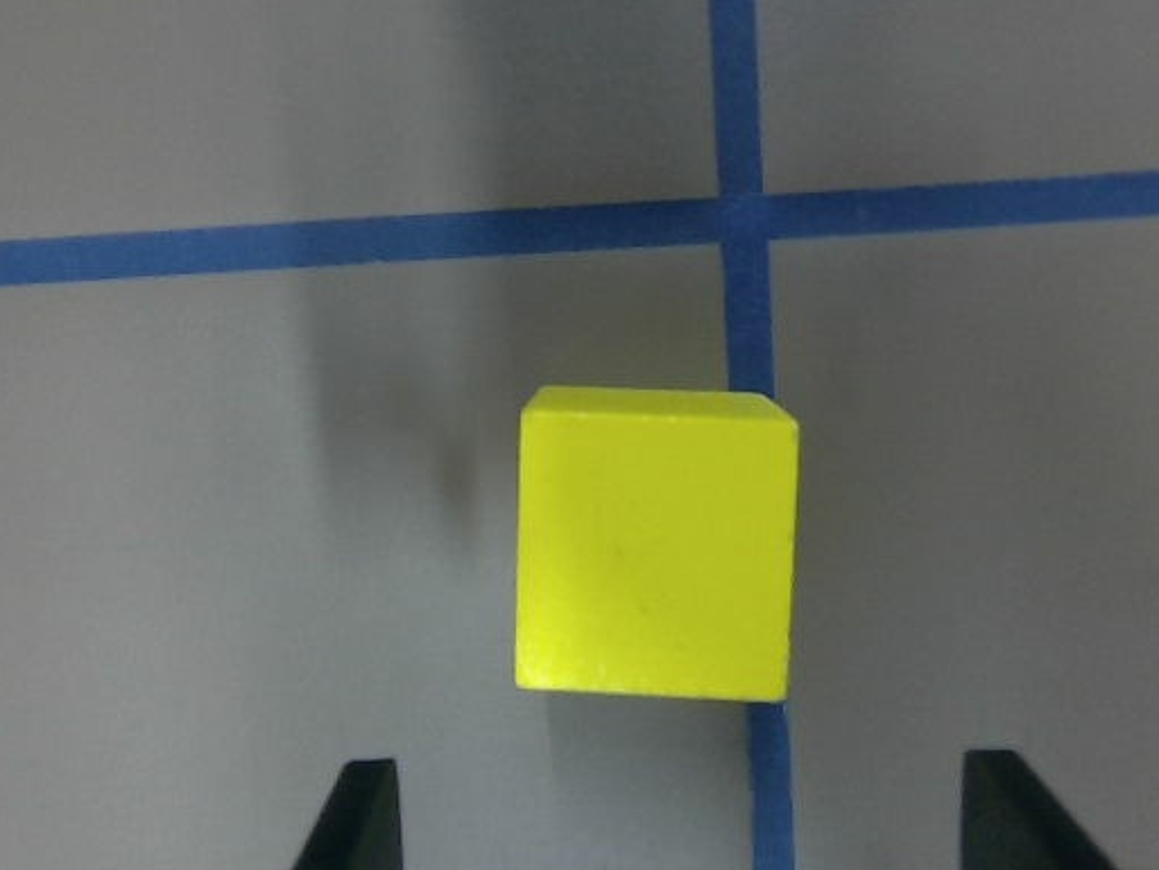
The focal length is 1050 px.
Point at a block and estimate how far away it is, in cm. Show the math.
Pixel: (657, 495)
Opposite edges: (520, 538), (793, 548)
Span in pixels = sqrt((793 - 520)^2 + (548 - 538)^2) = 273 px
Physical span ≈ 4.9 cm
Depth = focal length * physical span / span in pixels = 1050 * 4.9 / 273 = 18.8 cm
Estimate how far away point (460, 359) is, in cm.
23.2
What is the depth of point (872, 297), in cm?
22.9
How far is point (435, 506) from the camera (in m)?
0.236
